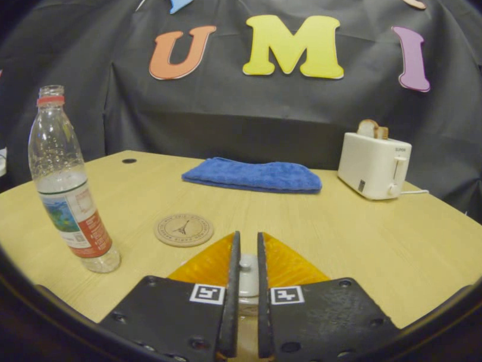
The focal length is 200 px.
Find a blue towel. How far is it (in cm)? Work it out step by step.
Location: (279, 177)
Edge pixels: (189, 170), (320, 180)
Size in the image = √((320 − 189)² + (180 − 170)²) = 131 px
Actual size ≈ 35.9 cm
Depth = focal length × actual size ÷ size in the image = 200 × 35.9 ÷ 131 = 54.8 cm
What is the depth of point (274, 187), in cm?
48.1
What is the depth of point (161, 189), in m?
0.430
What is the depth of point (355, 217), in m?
0.337
